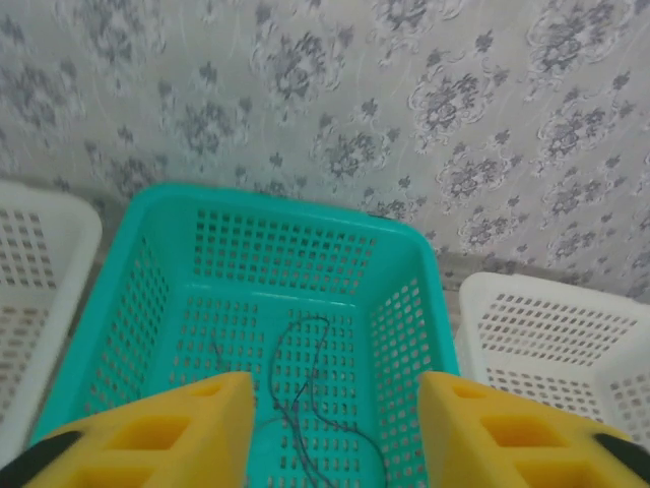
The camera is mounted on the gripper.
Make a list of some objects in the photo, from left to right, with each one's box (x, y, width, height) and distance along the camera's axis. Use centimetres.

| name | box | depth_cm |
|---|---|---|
| white plastic basket | [0, 181, 102, 286] | 31.0 |
| teal plastic basket | [34, 184, 424, 304] | 39.1 |
| thin black cable | [268, 316, 66, 172] | 32.4 |
| white plastic basket | [456, 272, 194, 175] | 43.1 |

